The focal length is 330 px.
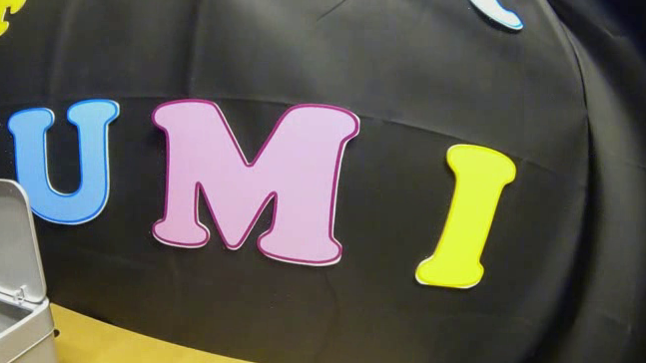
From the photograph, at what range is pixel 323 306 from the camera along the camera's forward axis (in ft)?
1.972

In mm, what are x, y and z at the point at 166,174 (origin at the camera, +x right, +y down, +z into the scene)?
(-293, -23, 555)

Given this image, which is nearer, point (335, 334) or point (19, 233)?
point (19, 233)

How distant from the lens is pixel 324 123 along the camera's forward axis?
0.536 meters

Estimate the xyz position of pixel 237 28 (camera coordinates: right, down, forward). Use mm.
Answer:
(-126, -328, 522)

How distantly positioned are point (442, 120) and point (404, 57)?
13.7cm

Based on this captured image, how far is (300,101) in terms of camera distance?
1.754 feet

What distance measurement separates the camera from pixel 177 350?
2.009 feet

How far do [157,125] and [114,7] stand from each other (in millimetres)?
357

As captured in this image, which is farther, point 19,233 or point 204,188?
point 204,188

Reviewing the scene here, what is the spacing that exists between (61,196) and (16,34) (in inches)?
22.01

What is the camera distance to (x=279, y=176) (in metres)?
0.550

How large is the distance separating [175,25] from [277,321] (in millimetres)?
725

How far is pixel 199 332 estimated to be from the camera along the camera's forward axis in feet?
2.038

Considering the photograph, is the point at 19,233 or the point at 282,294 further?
the point at 282,294

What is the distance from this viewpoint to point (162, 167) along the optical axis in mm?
554

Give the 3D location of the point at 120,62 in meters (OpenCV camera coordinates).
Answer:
(-0.376, -0.302, 0.520)

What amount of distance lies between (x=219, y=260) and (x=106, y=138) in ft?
1.230

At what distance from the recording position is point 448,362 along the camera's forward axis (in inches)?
24.90

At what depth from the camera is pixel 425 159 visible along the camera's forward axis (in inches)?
21.63

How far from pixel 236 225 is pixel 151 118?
0.289 m
